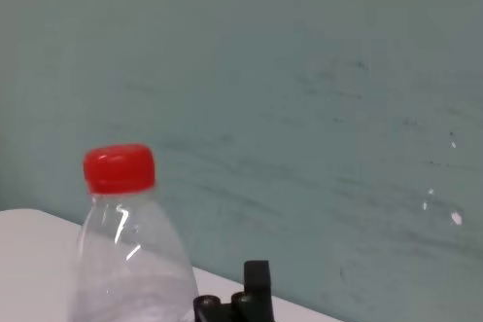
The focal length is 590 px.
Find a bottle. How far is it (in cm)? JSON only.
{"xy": [130, 317], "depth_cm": 25.9}
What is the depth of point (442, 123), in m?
0.446
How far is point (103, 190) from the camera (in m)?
0.258
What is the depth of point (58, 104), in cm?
83.7
